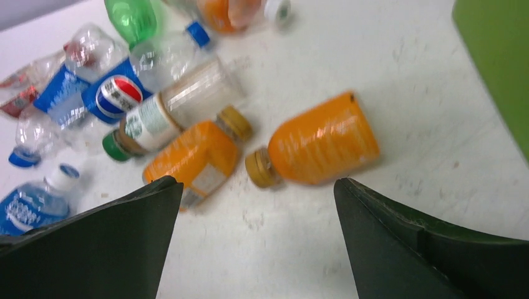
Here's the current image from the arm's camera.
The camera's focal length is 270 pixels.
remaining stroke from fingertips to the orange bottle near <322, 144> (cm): 6.2
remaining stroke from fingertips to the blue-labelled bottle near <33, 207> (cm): 6.9
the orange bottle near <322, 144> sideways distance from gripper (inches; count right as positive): 2.0
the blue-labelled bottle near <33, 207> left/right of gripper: left
